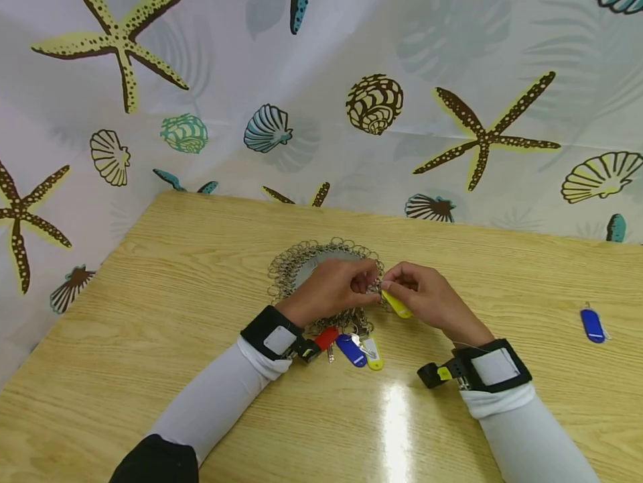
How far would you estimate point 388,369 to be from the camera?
467mm

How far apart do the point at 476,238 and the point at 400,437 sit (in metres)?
0.394

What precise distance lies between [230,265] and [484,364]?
416mm

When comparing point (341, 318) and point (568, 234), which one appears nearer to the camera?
point (341, 318)

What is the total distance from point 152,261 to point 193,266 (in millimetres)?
78

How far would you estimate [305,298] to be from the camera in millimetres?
419

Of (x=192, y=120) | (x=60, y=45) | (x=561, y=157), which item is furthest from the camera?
(x=192, y=120)

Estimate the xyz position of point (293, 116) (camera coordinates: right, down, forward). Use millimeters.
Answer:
(-46, -224, 543)

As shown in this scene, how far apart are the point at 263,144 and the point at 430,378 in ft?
1.506

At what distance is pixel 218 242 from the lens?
2.043 ft

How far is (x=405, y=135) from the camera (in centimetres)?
53.2

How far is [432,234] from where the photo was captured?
2.088ft

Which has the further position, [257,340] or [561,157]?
[561,157]

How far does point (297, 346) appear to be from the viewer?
418mm

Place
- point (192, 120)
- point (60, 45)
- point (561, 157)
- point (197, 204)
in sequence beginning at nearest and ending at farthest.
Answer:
point (60, 45) → point (561, 157) → point (192, 120) → point (197, 204)

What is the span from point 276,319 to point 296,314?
0.024m

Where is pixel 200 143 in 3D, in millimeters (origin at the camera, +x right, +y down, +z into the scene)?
(-223, -200, 610)

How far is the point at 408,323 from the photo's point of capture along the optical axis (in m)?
0.511

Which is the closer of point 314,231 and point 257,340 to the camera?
point 257,340

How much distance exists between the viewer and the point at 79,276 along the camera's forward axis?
53.7 cm

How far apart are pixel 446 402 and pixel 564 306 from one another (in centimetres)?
26.2

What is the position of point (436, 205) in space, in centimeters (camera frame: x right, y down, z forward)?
(21.2, -7.4, 63.0)

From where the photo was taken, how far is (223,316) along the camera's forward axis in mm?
521
